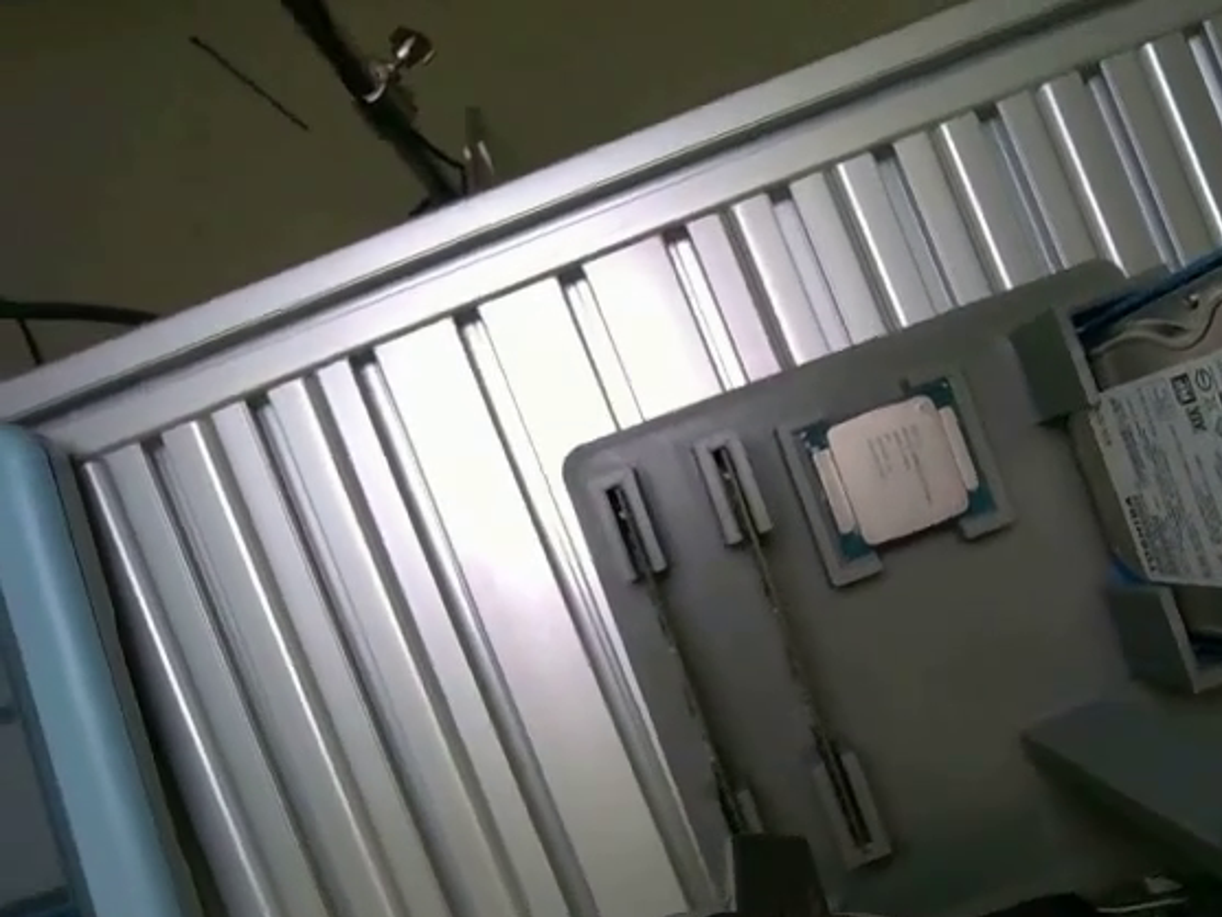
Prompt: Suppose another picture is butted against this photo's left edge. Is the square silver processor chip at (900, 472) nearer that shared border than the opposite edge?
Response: no

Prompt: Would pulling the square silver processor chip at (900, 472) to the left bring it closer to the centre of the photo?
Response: yes

